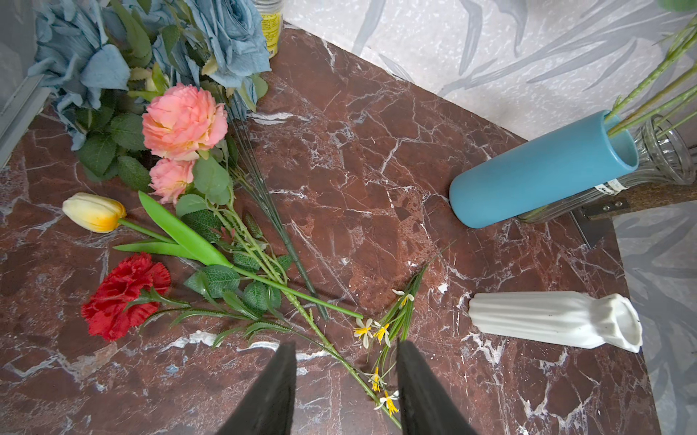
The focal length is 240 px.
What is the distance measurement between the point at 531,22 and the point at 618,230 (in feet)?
2.122

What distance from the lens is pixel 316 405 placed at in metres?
0.290

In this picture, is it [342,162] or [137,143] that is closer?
[137,143]

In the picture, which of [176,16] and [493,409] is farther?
[493,409]

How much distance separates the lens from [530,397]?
40.7 cm

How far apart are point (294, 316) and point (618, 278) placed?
78.3 centimetres

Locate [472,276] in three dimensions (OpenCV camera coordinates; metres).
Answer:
(0.219, 0.098, 0.428)

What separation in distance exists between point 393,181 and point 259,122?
0.229 meters

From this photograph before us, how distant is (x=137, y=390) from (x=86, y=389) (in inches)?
1.59

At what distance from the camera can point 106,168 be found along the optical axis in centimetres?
25.3

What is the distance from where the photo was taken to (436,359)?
1.185 ft

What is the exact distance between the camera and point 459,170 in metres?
0.484

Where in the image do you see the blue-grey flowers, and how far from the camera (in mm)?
(225, 40), 215 mm

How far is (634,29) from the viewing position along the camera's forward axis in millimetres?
394

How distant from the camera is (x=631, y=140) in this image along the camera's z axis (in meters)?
0.288

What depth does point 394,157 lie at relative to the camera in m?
0.432

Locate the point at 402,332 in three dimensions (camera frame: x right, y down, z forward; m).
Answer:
(0.073, 0.143, 0.322)

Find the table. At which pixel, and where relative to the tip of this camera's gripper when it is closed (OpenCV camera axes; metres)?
(376, 169), offset (0.050, -0.124, 0.316)

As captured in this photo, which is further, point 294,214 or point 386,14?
point 386,14
